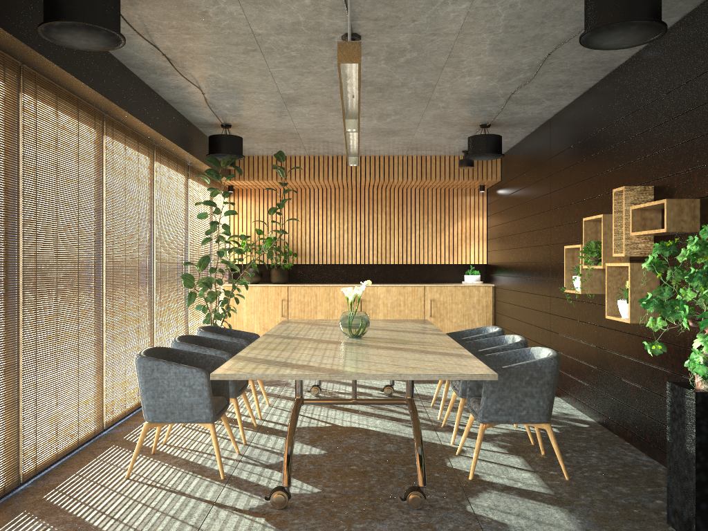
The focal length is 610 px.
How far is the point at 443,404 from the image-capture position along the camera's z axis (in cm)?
645

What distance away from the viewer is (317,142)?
934cm

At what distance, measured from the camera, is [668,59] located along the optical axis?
4.85 metres

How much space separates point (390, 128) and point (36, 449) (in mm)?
5808

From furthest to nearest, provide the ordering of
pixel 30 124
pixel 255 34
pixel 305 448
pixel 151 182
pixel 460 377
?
1. pixel 151 182
2. pixel 305 448
3. pixel 255 34
4. pixel 30 124
5. pixel 460 377

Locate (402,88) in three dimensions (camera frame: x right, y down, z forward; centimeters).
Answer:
(51, -188, 653)

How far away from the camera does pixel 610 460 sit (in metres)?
5.06

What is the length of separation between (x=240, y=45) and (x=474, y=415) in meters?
3.64

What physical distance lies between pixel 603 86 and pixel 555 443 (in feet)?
11.8

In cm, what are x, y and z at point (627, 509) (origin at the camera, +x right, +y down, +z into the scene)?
(181, 161, 406)

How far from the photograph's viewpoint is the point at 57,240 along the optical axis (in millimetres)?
4950

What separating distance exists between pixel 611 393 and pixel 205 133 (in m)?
6.25

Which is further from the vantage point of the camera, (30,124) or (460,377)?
(30,124)

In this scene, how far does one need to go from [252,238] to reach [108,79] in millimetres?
6369

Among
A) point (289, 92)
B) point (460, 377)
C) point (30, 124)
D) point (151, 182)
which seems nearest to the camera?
point (460, 377)

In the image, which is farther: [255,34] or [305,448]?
[305,448]

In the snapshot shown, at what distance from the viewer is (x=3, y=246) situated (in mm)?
4355

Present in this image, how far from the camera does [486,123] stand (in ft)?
26.6

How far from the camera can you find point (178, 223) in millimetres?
8295

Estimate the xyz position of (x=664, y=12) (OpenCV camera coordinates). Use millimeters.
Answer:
(2308, -1881, 4564)

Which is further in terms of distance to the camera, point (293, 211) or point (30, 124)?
point (293, 211)

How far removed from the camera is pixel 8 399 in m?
4.27

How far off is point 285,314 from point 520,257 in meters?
4.28
